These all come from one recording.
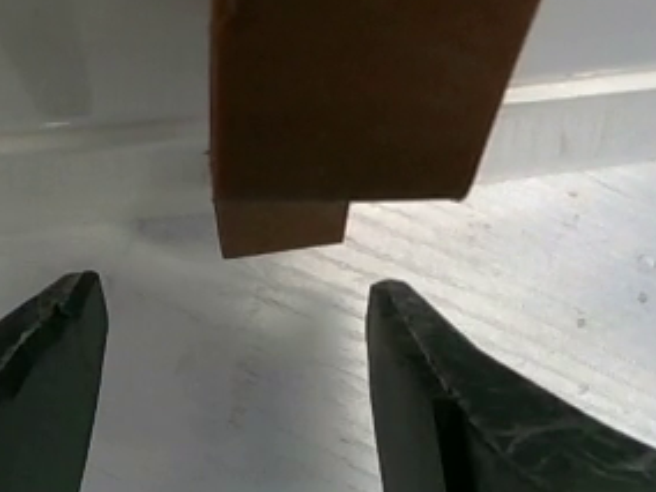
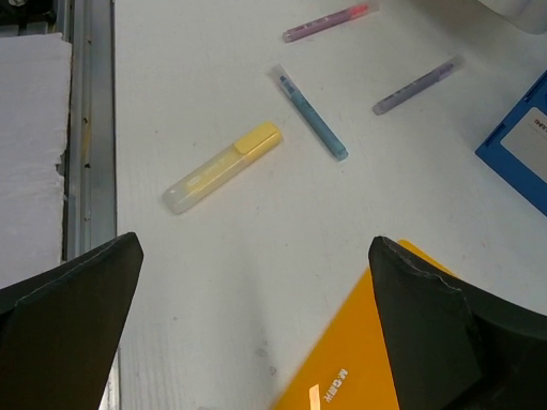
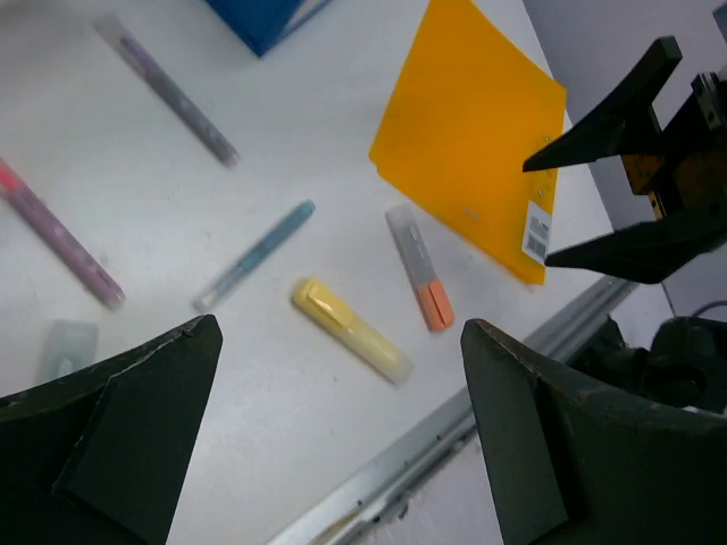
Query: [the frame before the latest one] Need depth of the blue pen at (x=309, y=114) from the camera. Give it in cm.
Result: 39.2 centimeters
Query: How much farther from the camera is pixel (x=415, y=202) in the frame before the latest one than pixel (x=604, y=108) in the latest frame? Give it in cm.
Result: 4.9 centimeters
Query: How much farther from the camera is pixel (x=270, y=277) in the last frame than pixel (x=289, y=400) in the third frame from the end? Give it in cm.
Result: 14.2 centimeters
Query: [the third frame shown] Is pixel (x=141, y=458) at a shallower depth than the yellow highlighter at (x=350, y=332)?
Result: Yes
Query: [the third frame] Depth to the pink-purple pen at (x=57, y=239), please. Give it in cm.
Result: 24.6 centimeters
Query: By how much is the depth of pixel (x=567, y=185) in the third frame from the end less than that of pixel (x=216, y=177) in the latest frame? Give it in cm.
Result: 12.3 centimeters
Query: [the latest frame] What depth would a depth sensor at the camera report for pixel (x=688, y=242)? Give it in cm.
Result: 27.0 centimeters
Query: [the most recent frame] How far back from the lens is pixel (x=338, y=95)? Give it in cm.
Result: 39.8 centimeters
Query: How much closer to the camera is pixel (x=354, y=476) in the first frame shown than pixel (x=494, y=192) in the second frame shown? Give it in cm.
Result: 19.4 centimeters
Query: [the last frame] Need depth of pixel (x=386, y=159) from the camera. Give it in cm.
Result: 41.5 centimeters
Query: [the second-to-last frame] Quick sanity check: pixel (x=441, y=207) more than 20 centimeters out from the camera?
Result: Yes
